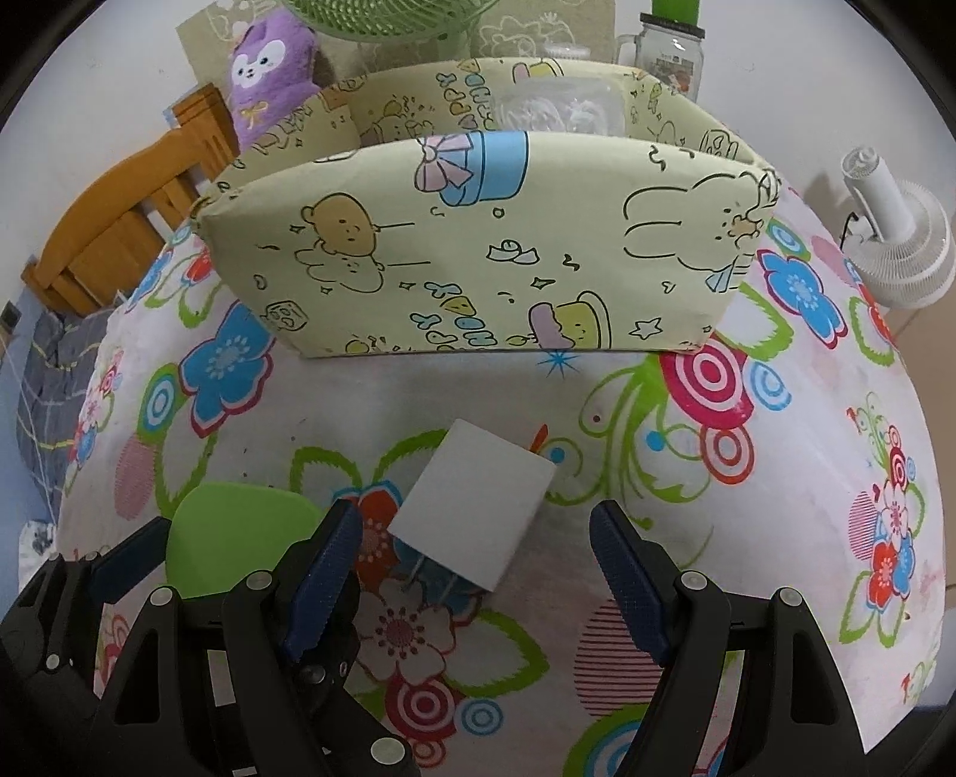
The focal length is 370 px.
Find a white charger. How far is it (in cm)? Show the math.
Position in the image: (478, 508)
Edges: (439, 564), (504, 440)
Span in the image = sqrt((504 - 439)^2 + (564 - 440)^2) = 140 px
Physical span ≈ 4.4 cm
Depth = focal length * physical span / span in the image = 370 * 4.4 / 140 = 11.6 cm
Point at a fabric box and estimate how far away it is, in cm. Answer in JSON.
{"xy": [478, 238], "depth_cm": 9.9}
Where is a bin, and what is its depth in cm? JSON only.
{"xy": [478, 269], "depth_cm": 11.0}
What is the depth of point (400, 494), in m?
0.140
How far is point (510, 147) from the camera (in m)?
0.072
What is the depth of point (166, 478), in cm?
15.3
